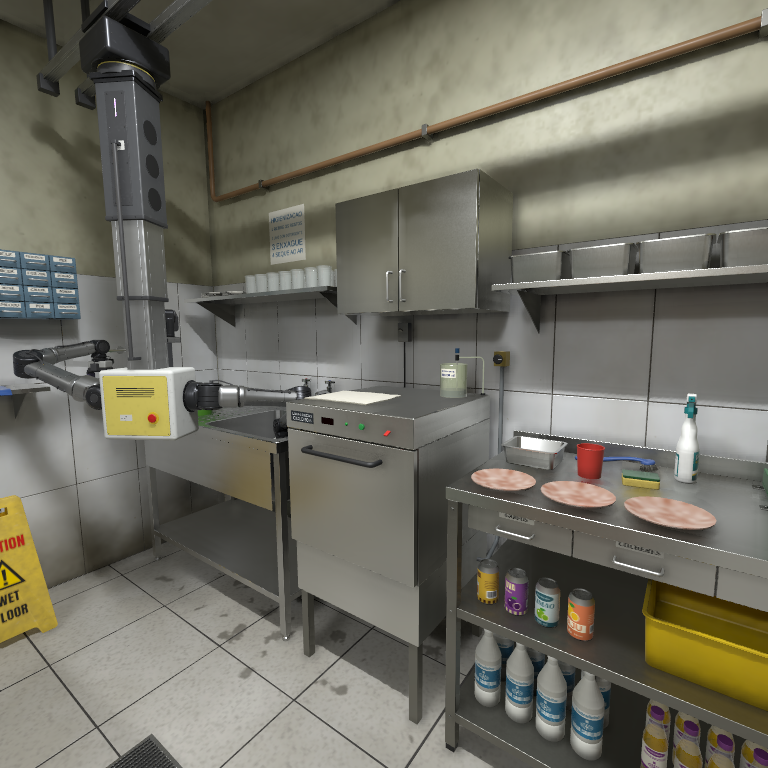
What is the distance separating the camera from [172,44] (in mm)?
2163

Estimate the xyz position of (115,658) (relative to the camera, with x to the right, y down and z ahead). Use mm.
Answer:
(-1119, 1144, 1777)

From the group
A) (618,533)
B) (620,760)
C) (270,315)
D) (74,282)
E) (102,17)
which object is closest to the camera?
(618,533)

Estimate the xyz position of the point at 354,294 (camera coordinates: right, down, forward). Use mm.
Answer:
(-123, -372, 1770)

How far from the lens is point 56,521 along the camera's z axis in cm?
227.6

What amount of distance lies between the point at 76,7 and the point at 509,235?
219.0 centimetres

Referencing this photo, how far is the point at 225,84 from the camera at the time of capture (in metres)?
2.51

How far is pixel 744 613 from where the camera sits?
47.60 inches

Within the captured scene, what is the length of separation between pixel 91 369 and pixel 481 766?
7.461 feet

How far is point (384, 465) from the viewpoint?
1386 millimetres

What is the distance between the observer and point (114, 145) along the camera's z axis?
4.958ft

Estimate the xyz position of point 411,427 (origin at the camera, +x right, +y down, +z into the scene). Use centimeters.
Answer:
(8.4, 13.3, 130.5)

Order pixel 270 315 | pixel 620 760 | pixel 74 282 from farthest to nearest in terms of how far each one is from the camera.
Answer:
pixel 270 315 > pixel 74 282 > pixel 620 760

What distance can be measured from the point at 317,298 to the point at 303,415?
97.6cm

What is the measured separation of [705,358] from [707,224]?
1.386 feet

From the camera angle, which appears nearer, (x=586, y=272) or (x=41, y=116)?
(x=586, y=272)

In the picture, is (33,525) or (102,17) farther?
(33,525)

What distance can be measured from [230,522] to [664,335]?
2.42 meters

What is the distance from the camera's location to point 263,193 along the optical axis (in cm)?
254.1

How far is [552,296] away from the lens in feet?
5.35

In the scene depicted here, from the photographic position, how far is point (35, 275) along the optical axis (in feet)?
6.56

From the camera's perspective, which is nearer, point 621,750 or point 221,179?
point 621,750

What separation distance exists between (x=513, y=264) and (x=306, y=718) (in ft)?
5.72
